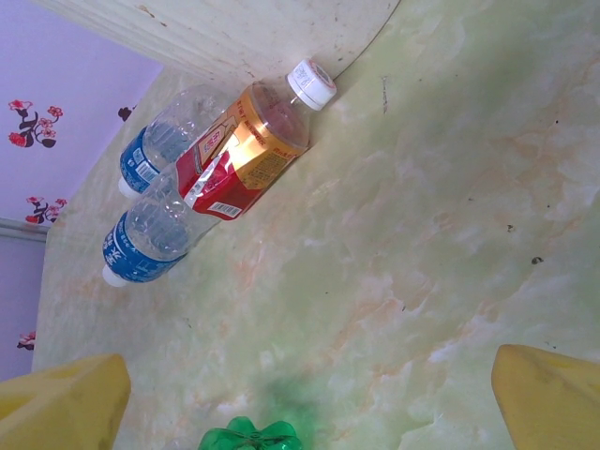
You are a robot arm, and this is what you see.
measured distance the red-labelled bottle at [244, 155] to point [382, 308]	0.129 m.
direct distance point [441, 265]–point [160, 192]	0.216 m.
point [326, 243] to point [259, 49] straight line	0.130 m.
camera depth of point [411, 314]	0.190 m.
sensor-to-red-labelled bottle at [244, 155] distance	0.239 m.
